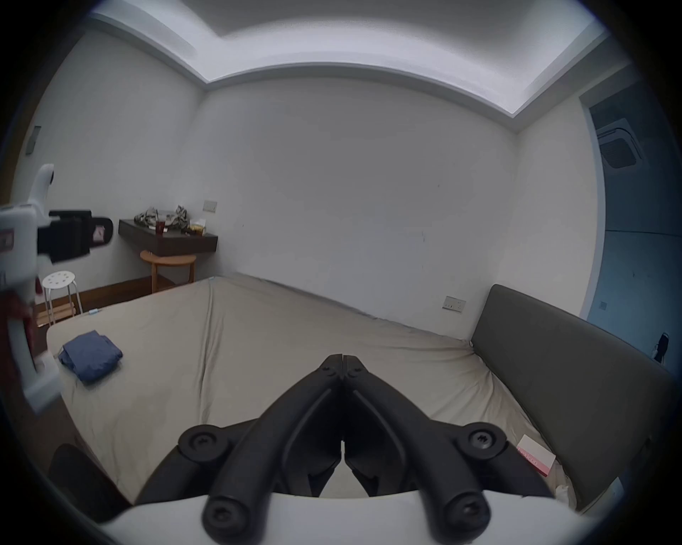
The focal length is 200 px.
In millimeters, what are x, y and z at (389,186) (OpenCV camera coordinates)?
(347, -613, 1322)

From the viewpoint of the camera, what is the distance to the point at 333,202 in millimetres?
1397

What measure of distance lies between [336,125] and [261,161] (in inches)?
26.32

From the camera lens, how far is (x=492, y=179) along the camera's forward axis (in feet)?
3.867

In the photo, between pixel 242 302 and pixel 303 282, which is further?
pixel 303 282

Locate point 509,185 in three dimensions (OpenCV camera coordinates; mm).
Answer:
(1363, -706, 1157)

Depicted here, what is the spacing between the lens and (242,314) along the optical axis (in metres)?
0.960

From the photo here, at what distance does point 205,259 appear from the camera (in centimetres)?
163.9

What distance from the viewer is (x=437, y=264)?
1.350 m

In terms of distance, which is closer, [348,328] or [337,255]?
[348,328]

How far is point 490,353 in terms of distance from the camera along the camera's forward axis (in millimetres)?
1032

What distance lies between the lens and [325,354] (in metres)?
0.838

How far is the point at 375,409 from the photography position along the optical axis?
6.6 cm

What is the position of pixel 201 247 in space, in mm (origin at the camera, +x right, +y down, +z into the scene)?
(-1155, -210, 1415)

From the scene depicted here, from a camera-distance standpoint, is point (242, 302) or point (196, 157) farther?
point (196, 157)

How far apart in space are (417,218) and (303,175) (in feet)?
2.933

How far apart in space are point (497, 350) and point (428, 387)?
64.8cm

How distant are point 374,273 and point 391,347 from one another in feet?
1.836

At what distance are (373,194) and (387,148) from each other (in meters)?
0.383

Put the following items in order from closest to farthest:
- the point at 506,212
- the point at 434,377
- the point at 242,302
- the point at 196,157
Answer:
the point at 434,377 < the point at 242,302 < the point at 506,212 < the point at 196,157

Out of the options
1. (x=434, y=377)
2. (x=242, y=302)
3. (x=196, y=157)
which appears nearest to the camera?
(x=434, y=377)

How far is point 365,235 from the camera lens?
4.587 feet

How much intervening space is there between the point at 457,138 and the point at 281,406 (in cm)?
181.9
